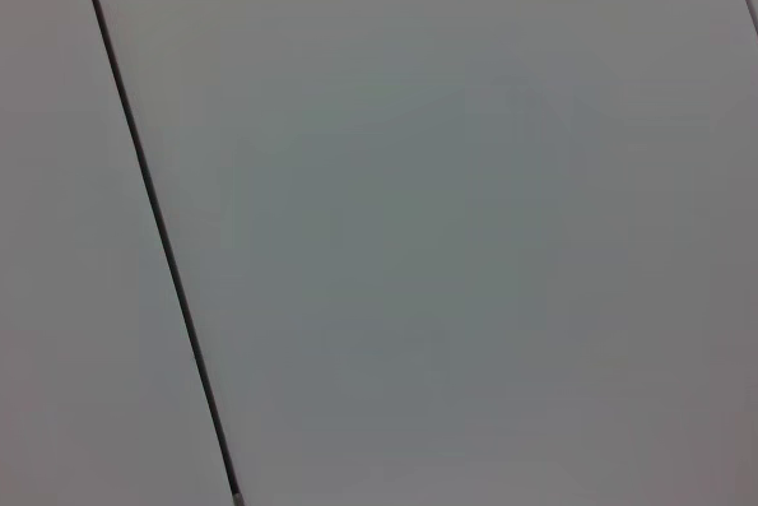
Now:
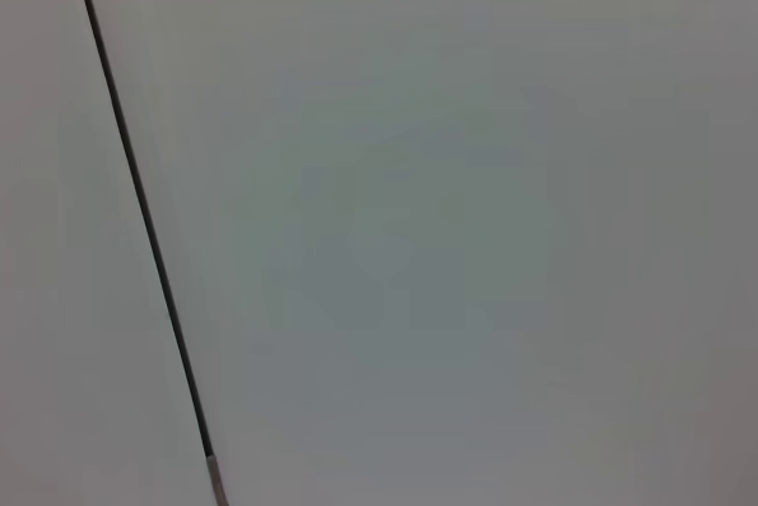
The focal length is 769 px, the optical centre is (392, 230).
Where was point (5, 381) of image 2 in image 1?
[40, 426]
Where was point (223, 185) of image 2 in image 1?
[243, 231]
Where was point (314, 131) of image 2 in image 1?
[327, 178]
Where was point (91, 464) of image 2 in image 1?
[122, 504]
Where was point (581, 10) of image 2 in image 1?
[579, 54]
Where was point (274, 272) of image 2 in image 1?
[293, 313]
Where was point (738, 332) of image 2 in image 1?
[746, 359]
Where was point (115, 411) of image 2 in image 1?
[144, 452]
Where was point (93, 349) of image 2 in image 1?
[123, 393]
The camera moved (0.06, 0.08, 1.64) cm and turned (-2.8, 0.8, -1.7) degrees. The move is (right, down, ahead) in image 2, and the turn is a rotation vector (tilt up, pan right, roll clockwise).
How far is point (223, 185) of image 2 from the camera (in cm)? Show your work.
In image 1: (243, 231)
Lens distortion: small
With the camera's turn undone = (243, 231) rotated by (2.8, -0.8, 1.7) degrees = (232, 189)
Shift in x = 232 - 223 = 9 px, too small to triangulate
Depth ≈ 36.4 cm
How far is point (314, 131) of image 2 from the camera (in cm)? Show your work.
In image 1: (327, 178)
Lens distortion: small
With the camera's turn undone = (327, 178) rotated by (2.8, -0.8, 1.7) degrees = (318, 138)
Shift in y = 138 - 131 = 7 px, too small to triangulate
Depth ≈ 37.9 cm
